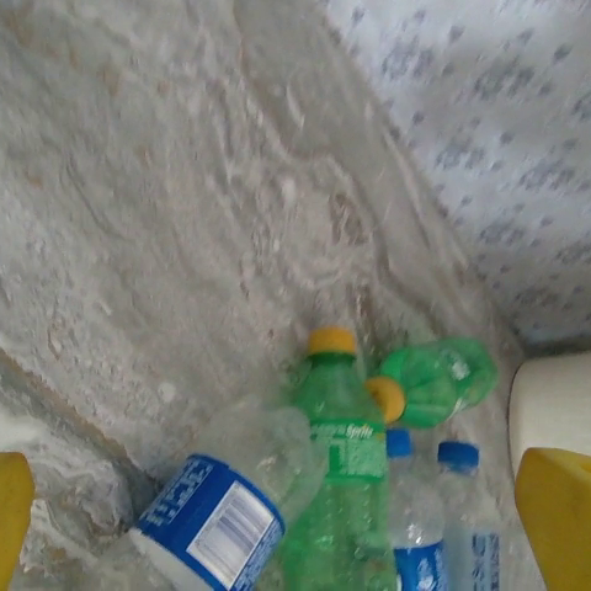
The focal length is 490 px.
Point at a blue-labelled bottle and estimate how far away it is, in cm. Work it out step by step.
Position in the image: (216, 517)
Edges: (168, 481), (268, 562)
Apparent size = √((268 - 168)² + (562 - 481)²) = 129 px
True size ≈ 5.5 cm
Depth = focal length × true size / apparent size = 490 × 5.5 / 129 = 20.9 cm
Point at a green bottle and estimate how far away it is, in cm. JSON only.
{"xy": [339, 456], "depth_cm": 26.0}
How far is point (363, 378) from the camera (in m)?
0.37
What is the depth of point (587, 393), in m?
0.51
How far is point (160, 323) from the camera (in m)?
0.25
